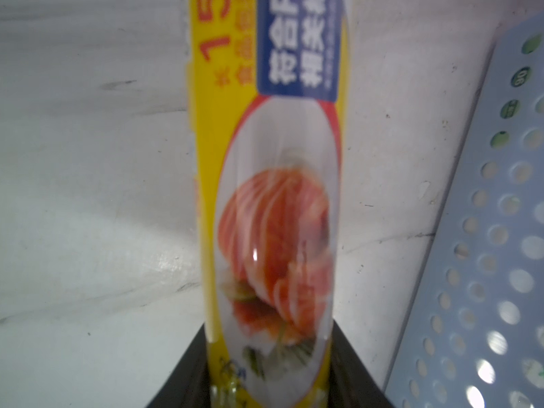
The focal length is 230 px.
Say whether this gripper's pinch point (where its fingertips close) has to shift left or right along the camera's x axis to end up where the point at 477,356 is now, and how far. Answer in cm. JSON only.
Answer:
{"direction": "right", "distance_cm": 9.8}

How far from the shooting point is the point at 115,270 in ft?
0.430

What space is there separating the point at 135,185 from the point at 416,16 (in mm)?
171

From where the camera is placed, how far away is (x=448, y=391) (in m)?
0.121

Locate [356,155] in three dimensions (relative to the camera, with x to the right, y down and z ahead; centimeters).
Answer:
(4.9, -2.6, 13.1)

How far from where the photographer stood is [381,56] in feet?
0.396

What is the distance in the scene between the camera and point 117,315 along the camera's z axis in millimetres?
136

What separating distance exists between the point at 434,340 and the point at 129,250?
18.2cm

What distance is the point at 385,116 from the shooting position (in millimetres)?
128

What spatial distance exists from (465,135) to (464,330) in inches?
4.01

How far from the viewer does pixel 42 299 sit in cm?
13.0

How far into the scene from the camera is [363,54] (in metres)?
0.120

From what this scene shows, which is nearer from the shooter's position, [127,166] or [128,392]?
[127,166]

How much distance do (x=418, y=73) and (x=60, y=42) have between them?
0.180 m

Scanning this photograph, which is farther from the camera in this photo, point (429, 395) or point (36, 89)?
point (429, 395)

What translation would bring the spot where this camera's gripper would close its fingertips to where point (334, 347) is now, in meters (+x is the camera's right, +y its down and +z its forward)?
(0.019, -0.006, -0.021)

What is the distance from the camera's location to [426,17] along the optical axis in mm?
118

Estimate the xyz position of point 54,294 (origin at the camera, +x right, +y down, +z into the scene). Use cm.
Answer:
(-12.2, 4.8, 13.0)

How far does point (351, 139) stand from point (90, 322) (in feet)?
0.594

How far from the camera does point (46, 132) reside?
11.3cm

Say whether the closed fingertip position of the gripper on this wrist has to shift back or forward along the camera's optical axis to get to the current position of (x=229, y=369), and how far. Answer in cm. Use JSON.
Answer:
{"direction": "back", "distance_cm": 3.7}

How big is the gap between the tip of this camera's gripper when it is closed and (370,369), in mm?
117

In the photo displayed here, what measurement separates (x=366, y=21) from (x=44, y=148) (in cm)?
17.4

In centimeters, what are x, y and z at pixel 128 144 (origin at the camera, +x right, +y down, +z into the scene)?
(-7.4, -2.9, 11.9)
